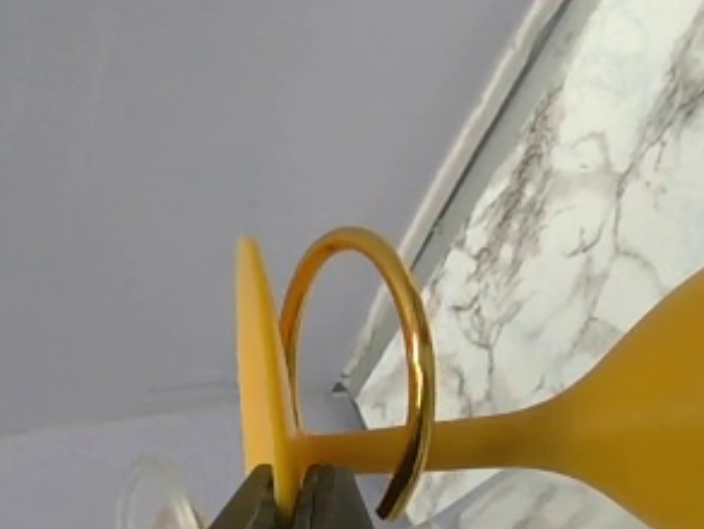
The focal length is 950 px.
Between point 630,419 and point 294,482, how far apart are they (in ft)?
0.192

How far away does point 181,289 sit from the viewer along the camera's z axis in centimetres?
63.6

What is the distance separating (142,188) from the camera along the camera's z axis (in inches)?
21.89

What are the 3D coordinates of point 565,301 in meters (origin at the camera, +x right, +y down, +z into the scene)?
(0.122, 0.022, 0.541)

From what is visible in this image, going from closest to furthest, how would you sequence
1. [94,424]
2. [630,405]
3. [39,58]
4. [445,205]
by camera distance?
1. [630,405]
2. [39,58]
3. [445,205]
4. [94,424]

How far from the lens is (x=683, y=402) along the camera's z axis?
15.0 centimetres

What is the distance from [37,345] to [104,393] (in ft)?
0.272

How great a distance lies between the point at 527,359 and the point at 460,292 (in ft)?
0.254

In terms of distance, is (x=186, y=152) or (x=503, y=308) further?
(x=503, y=308)

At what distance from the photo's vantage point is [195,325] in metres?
0.671

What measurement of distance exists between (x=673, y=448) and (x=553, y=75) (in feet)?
1.396

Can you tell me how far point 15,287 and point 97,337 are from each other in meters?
0.080

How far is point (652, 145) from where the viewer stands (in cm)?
48.6

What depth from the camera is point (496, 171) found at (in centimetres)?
59.4

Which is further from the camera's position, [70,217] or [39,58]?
[70,217]

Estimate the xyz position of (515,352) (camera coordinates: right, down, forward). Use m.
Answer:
(0.100, 0.055, 0.579)

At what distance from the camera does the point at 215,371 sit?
722 mm

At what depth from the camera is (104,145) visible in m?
0.523

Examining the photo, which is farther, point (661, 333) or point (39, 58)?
point (39, 58)

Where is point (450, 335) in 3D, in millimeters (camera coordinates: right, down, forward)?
(66, 49, 636)

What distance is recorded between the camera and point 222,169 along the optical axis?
1.876ft

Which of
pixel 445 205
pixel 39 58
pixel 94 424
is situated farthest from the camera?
pixel 94 424

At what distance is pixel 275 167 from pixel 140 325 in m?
0.153
